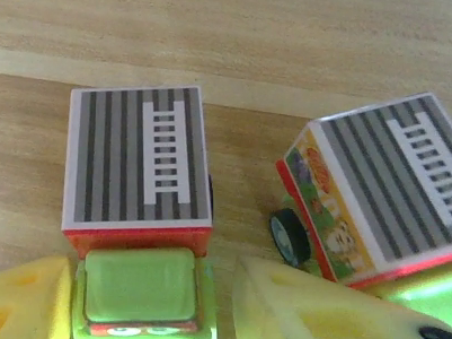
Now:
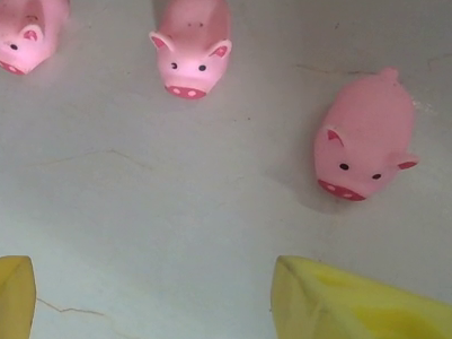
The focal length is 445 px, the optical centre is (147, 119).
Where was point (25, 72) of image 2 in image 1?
out of view
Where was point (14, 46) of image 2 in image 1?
out of view
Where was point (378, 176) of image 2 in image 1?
out of view
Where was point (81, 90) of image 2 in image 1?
out of view
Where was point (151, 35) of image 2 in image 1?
out of view
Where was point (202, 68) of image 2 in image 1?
out of view
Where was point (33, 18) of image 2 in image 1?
out of view
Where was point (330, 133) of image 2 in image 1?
out of view
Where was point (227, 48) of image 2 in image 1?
out of view
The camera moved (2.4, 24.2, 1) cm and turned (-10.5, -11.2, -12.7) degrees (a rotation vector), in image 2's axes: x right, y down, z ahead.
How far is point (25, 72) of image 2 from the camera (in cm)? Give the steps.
Same point in image 1: out of view, so can't triangulate
Estimated depth ≈ 20.3 cm
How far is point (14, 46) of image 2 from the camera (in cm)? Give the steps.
Same point in image 1: out of view, so can't triangulate
Estimated depth ≈ 19.2 cm
